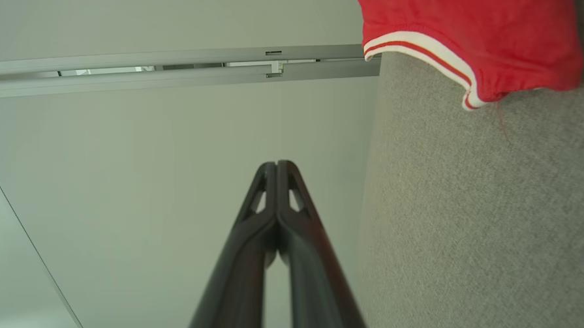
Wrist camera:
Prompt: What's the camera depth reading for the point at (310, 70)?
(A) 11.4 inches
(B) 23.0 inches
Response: (B)

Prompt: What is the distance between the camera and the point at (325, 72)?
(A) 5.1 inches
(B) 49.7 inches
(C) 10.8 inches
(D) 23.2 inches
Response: (D)

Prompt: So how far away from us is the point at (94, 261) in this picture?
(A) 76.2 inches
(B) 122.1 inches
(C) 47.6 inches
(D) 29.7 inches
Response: (D)

